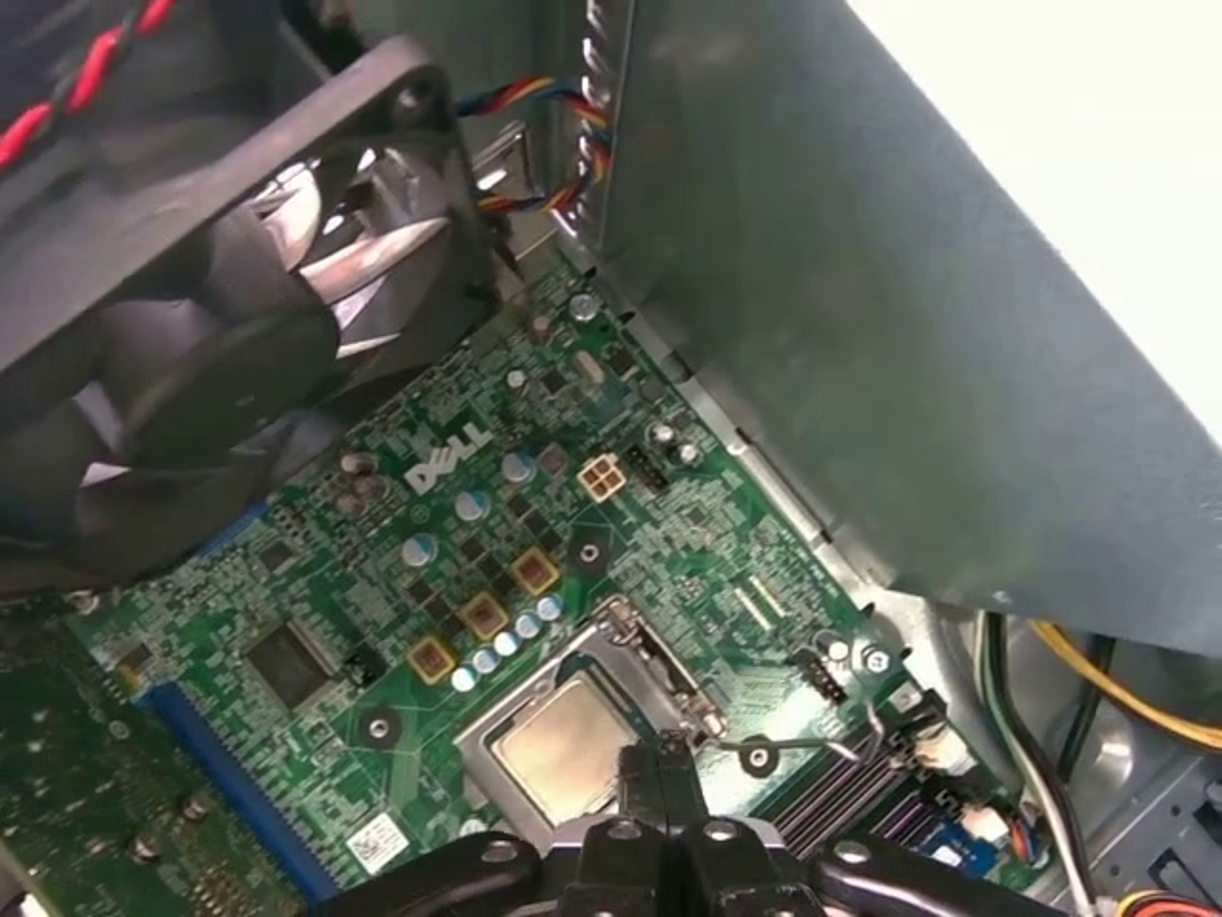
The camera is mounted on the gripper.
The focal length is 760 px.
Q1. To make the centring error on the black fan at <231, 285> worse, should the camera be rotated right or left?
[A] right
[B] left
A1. A

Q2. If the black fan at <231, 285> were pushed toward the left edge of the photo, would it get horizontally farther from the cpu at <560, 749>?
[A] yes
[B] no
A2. A

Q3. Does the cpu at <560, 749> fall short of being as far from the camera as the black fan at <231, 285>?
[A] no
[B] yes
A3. A

